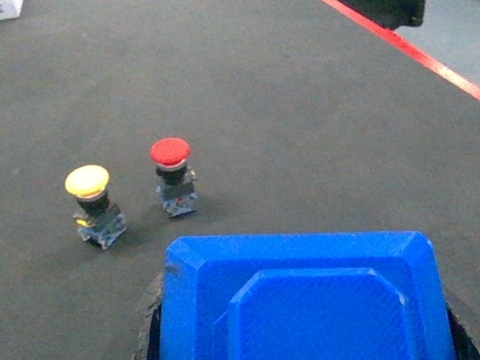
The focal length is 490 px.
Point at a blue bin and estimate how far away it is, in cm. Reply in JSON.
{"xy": [308, 350], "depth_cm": 7.2}
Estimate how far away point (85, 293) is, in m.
0.448
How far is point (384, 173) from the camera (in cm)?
56.9
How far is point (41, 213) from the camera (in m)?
0.539
